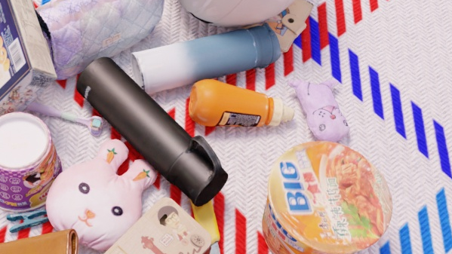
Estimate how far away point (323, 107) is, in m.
0.979
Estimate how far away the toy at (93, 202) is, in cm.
89.5
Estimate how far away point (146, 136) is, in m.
0.890
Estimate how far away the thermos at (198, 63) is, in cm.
101.1
